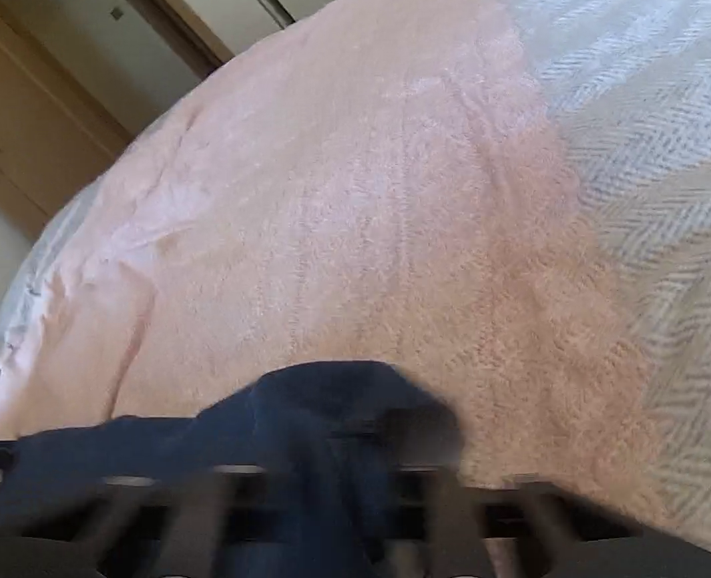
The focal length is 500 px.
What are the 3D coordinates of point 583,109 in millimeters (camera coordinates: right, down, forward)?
(131, -104, 252)

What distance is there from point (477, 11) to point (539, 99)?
0.779 feet

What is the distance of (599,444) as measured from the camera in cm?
13.5

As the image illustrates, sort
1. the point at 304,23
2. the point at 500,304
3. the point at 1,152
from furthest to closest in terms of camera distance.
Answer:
the point at 1,152, the point at 304,23, the point at 500,304

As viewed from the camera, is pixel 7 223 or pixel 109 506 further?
pixel 7 223

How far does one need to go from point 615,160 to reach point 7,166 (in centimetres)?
206.7

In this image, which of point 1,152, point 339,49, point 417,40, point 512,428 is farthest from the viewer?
point 1,152

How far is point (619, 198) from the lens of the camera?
7.92 inches

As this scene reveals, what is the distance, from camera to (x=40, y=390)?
496 mm

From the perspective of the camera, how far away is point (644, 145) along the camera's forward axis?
20.8 centimetres

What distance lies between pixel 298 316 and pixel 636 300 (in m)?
0.191

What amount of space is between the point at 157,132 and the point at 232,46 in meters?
0.850

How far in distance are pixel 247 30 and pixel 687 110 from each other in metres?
1.734

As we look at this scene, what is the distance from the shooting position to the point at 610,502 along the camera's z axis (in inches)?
4.72

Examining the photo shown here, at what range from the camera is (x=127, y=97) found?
2.405 metres

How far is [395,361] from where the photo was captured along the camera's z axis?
8.91 inches

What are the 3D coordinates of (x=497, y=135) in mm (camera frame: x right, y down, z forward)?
(88, -95, 290)

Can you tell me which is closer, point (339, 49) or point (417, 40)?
point (417, 40)

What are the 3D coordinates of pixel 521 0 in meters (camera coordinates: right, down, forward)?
(0.165, -0.285, 0.411)

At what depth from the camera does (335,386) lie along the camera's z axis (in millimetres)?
185

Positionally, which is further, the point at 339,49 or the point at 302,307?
the point at 339,49

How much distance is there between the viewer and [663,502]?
0.109 m
